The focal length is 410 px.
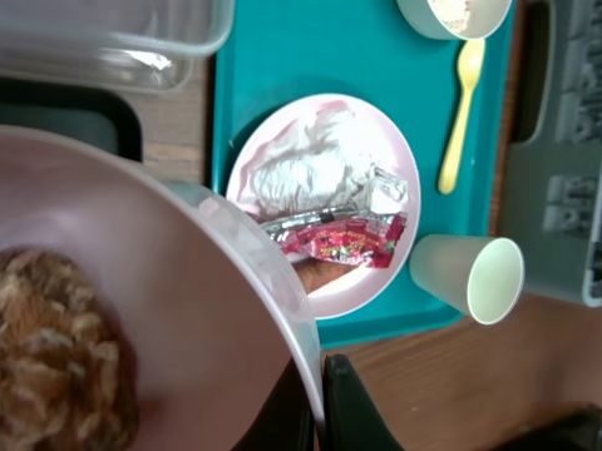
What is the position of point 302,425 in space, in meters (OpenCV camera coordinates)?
(0.000, 0.031, 0.063)

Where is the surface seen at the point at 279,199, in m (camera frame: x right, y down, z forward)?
(-0.016, -0.019, 0.305)

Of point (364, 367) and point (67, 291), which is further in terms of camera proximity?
point (364, 367)

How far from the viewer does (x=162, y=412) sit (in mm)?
130

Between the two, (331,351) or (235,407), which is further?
(331,351)

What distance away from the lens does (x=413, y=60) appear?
14.74 inches

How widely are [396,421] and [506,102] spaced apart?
1.234ft

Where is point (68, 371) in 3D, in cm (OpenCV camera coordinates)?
(-6.8, 4.3, 12.2)

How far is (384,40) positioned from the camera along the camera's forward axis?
357 mm

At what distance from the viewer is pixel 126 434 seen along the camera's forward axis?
0.416ft

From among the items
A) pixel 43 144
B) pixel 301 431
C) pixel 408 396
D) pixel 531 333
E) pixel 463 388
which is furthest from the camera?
pixel 531 333

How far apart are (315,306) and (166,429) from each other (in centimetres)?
23.2

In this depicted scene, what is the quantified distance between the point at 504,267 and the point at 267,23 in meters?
0.287

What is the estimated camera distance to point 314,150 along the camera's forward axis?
30.5 cm

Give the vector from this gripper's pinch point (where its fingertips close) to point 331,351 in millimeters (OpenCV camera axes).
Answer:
(26, 87, 294)

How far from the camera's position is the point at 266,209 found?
0.309 meters

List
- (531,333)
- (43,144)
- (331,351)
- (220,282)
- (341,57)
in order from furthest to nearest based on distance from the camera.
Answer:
(531,333) > (331,351) > (341,57) > (220,282) > (43,144)

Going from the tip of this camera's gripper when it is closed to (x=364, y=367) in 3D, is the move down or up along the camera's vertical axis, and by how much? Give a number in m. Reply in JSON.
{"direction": "down", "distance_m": 0.110}

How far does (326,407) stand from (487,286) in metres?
0.325

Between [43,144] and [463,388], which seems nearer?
[43,144]

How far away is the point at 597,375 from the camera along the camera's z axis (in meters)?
0.636

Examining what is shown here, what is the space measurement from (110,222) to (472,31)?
0.370m

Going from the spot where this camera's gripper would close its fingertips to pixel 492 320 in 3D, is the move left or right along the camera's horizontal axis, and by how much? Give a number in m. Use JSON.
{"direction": "right", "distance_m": 0.170}

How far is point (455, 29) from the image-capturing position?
0.368 metres

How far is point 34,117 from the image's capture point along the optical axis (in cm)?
25.6

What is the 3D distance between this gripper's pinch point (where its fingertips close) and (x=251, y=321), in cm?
2.7

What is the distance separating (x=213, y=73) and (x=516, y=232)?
1.209ft
